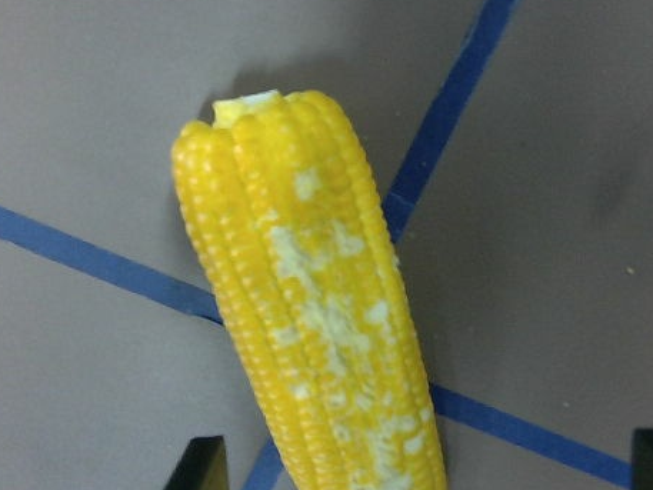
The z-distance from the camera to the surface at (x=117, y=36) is 19.8 cm.
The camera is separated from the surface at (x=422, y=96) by 20.4 cm.
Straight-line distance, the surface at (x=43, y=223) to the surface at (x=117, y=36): 6.3 cm.
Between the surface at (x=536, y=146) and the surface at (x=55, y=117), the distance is 15.0 cm.
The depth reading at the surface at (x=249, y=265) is 17.0 cm.
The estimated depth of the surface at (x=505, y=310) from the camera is 22.5 cm.
